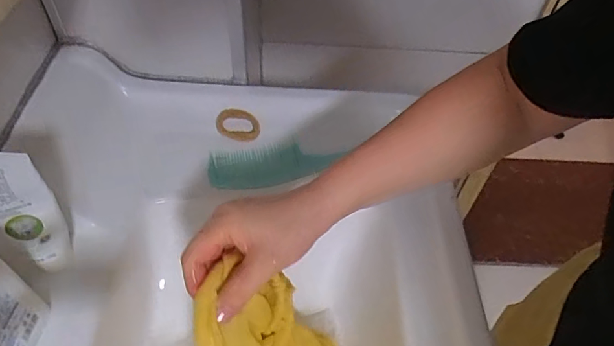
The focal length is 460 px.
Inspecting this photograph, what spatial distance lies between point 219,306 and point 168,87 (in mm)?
343

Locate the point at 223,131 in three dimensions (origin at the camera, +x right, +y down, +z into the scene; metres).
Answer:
(-0.107, -0.053, 0.583)

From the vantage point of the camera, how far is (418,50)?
883 mm

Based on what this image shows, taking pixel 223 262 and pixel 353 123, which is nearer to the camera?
pixel 223 262

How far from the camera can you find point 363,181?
36.9 cm

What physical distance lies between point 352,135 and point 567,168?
24.7 centimetres

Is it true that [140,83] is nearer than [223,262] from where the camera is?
No

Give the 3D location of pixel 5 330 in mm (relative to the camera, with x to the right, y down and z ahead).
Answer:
(-238, 124, 359)

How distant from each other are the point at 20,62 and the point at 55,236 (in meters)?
0.232

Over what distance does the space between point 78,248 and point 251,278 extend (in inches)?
8.53

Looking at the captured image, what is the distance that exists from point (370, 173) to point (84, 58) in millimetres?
386

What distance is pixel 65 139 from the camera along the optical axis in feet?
1.630

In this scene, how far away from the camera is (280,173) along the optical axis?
551 mm

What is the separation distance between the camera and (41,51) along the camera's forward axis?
21.00 inches

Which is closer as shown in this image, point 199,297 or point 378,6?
point 199,297

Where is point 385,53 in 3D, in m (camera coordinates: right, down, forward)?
(0.150, -0.229, 0.874)

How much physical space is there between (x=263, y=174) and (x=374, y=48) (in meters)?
0.429

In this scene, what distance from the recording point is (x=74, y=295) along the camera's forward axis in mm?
454

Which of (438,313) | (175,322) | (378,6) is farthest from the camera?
(378,6)

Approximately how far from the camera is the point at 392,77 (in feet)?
2.993

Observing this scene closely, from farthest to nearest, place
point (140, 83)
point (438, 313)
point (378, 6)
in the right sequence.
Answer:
point (378, 6)
point (140, 83)
point (438, 313)

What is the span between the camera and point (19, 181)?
362 mm

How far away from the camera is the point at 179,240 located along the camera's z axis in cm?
52.6
